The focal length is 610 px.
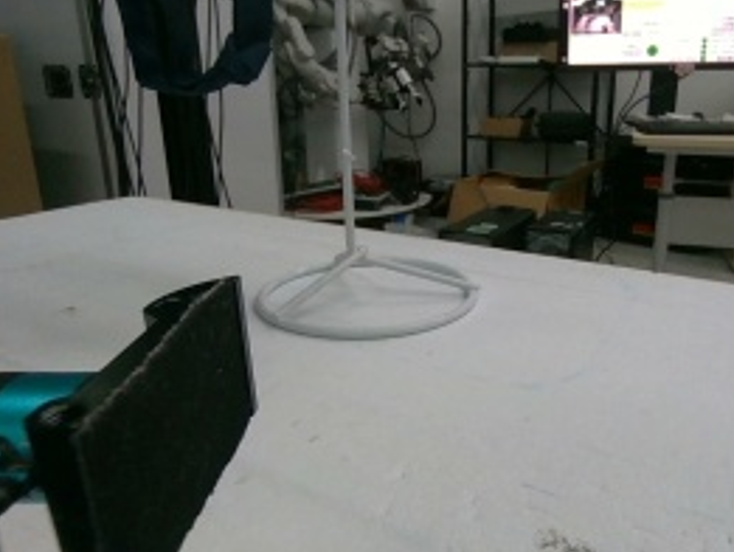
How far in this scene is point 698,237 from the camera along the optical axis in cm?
169.2

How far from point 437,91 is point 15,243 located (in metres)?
3.166

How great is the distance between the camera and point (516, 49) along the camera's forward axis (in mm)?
3076

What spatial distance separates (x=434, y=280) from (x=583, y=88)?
9.929 ft

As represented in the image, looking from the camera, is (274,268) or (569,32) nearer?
(274,268)

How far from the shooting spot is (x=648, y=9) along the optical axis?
59.79 inches

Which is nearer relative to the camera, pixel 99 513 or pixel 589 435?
pixel 99 513

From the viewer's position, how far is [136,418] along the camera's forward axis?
0.230 feet

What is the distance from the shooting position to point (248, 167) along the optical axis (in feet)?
8.551

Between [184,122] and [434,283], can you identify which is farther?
[184,122]

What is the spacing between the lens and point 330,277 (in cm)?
41.1

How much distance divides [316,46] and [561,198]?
4.769 feet

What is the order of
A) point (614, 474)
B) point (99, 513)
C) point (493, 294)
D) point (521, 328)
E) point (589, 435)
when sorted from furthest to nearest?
point (493, 294) → point (521, 328) → point (589, 435) → point (614, 474) → point (99, 513)

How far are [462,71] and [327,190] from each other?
0.941 metres

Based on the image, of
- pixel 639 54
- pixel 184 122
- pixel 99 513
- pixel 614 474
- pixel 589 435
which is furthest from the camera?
pixel 639 54

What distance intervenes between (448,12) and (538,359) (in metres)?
3.368

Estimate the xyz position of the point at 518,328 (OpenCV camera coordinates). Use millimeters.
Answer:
(85, 29, 332)

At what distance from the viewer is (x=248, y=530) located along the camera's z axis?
0.644 ft

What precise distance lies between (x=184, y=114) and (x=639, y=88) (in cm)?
250.5

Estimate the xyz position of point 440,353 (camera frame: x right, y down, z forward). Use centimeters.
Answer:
(3.8, 3.9, 31.0)

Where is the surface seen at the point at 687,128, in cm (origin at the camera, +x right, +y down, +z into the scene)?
(75.2, -34.9, 134.9)

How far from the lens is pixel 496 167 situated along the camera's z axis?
11.210 ft

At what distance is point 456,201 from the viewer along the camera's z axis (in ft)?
9.504
